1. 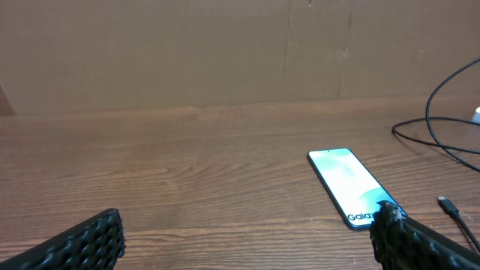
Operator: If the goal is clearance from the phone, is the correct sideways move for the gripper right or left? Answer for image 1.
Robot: left
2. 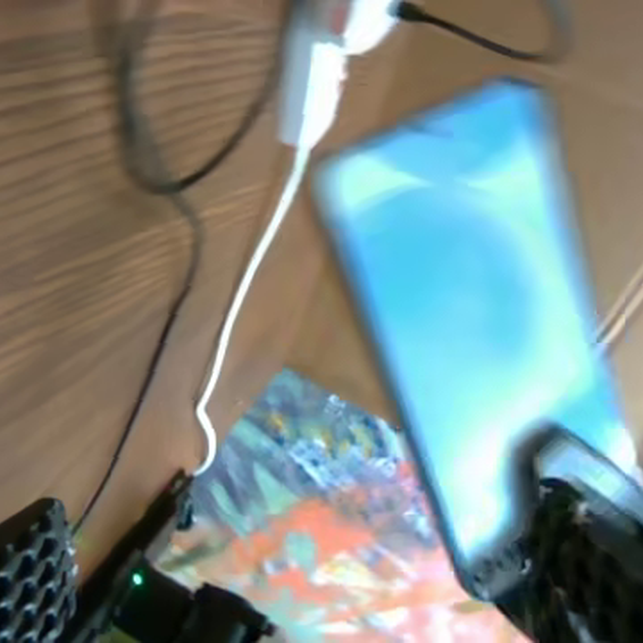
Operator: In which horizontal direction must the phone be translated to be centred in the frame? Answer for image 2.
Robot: left
